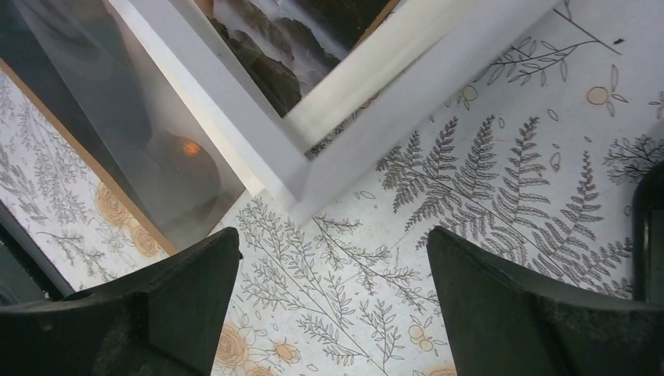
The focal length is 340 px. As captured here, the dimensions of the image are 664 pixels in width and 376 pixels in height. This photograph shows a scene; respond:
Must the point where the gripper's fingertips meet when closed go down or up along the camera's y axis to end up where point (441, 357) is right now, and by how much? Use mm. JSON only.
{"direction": "down", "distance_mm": 85}

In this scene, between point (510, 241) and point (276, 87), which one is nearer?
point (510, 241)

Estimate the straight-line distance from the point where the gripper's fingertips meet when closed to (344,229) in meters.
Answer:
0.063

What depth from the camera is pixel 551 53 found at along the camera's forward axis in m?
0.157

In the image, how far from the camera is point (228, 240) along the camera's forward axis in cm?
13.4

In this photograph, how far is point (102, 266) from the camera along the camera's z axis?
0.974 feet

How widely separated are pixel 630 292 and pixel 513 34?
140 millimetres

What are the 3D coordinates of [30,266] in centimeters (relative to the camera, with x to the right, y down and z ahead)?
(-30.6, 7.5, 33.6)

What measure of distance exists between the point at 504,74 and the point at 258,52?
0.449ft

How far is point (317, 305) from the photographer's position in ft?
0.758

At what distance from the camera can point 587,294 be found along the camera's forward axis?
0.246 ft

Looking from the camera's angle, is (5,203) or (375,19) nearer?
(375,19)

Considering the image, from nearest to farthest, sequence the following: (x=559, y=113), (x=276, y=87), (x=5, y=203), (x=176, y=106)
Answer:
(x=559, y=113) → (x=276, y=87) → (x=176, y=106) → (x=5, y=203)

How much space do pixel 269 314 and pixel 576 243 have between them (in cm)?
19.7

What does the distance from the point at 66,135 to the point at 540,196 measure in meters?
0.341

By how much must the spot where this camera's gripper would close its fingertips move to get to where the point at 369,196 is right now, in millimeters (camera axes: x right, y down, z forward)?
(21, -16, 52)

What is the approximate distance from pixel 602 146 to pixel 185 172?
24.7 cm

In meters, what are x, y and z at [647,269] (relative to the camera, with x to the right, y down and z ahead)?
(0.143, 0.035, 0.154)

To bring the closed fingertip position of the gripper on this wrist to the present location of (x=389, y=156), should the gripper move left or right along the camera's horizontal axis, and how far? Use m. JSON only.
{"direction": "right", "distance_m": 0.032}

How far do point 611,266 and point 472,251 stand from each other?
0.369ft

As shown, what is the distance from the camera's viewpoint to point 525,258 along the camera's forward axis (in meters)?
0.180

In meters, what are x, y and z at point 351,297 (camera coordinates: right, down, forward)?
(0.011, 0.069, 0.221)

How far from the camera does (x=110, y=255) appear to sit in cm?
29.0

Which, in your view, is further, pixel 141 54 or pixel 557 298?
pixel 141 54

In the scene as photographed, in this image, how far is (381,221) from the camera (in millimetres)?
203

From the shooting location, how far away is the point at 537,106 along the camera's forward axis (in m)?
0.163

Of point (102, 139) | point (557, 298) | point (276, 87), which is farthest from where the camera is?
point (102, 139)
